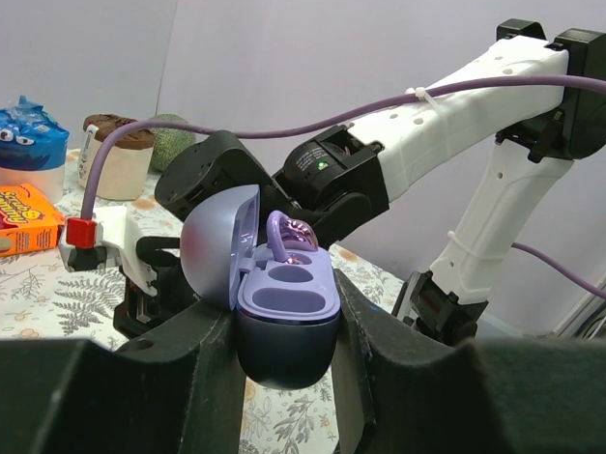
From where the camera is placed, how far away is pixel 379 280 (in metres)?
0.746

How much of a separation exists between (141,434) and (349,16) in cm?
81.1

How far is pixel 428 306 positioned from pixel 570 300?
41.1cm

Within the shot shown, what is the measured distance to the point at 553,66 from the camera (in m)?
0.306

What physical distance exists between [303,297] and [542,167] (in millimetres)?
375

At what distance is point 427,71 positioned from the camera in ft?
2.304

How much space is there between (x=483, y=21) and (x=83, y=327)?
0.758 m

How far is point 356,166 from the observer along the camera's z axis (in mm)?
278

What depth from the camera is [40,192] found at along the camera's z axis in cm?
52.0

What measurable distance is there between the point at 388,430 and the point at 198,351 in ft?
0.117

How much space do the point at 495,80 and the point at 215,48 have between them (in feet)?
2.357

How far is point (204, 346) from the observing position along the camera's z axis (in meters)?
0.072

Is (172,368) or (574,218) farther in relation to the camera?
(574,218)

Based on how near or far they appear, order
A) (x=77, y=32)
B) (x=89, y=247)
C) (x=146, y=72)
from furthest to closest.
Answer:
(x=146, y=72) → (x=77, y=32) → (x=89, y=247)

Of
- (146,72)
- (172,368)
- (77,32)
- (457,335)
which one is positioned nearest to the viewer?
(172,368)

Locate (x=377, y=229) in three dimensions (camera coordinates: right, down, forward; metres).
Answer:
(0.160, 0.005, 0.824)

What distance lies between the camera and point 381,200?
301 millimetres

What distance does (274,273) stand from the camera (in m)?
0.113

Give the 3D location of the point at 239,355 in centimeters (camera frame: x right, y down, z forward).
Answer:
(-1.7, 3.4, 9.9)

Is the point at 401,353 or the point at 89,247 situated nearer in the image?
the point at 401,353

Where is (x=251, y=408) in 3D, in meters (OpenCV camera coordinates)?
(-0.055, 0.193, 0.399)

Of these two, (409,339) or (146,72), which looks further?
(146,72)

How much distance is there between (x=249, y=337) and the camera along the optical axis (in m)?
0.092
